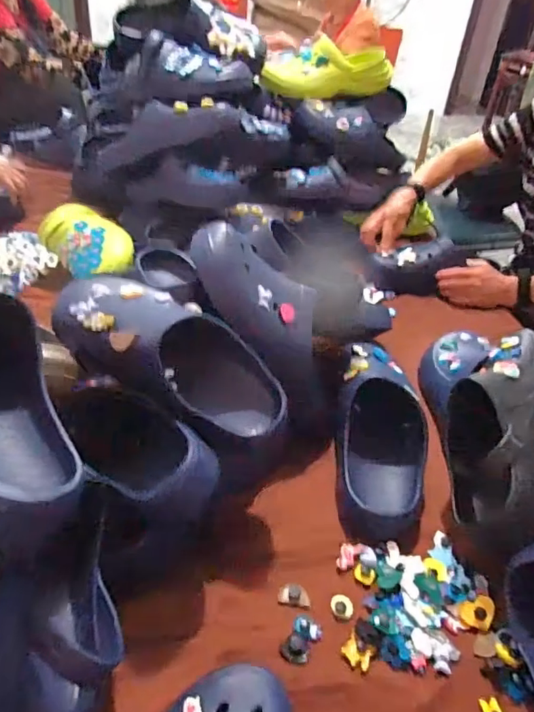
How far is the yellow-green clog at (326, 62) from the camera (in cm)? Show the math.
Edge pixels: (261, 69), (392, 69)
Actual size ~ 28.5 cm
Size in the image = 392 - 261 = 131 px
Focal length ~ 510 px
Depth = focal length * actual size / size in the image = 510 * 28.5 / 131 = 111.0 cm
